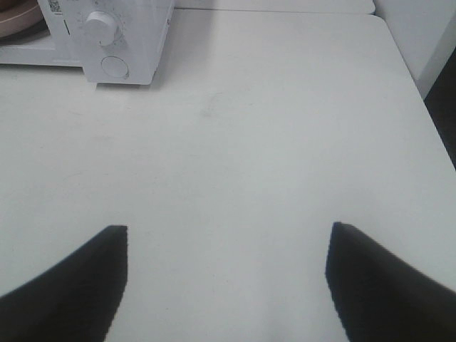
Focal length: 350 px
Looking at this frame, how far are the fingertips from the round button at (115, 67) (m)?
The fingertips are 0.430 meters from the round button at (115, 67).
